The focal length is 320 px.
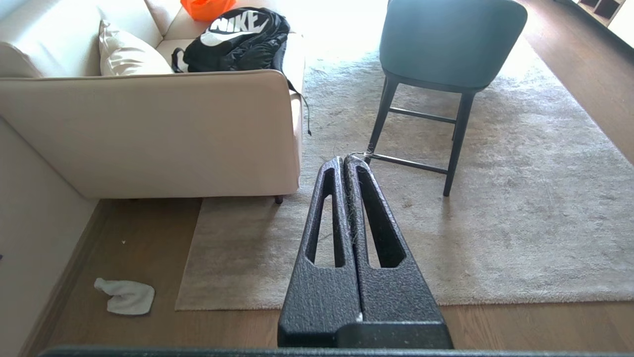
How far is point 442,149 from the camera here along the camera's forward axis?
156.0cm

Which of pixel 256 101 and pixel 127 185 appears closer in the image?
pixel 256 101

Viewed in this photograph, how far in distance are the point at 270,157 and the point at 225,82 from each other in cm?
30.3

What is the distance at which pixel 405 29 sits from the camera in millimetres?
940

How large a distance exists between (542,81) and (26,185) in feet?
8.277

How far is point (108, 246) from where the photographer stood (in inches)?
50.51

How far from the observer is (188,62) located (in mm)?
1235

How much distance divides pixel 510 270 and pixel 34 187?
167.8 cm

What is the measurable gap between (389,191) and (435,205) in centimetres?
20.4

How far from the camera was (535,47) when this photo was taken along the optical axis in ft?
7.054

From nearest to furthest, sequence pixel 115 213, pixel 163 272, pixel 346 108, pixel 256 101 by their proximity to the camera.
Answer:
1. pixel 256 101
2. pixel 163 272
3. pixel 115 213
4. pixel 346 108

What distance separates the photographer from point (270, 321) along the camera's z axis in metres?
1.087

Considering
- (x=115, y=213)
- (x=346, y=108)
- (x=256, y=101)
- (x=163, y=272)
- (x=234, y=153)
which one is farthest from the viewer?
(x=346, y=108)

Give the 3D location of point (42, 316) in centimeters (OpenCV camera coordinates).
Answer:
(-91.6, 45.0, 106.4)

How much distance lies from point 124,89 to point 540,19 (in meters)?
2.892

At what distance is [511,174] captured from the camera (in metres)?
1.456

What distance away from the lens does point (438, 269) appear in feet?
3.869

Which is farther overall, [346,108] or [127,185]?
[346,108]

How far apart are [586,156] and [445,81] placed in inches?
40.87

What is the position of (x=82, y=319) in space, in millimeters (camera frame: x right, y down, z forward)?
(-818, 479, 1110)

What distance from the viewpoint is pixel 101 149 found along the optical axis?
40.49 inches

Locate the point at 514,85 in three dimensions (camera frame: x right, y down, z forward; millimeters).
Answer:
(1178, -577, 1880)

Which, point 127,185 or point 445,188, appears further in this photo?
point 445,188
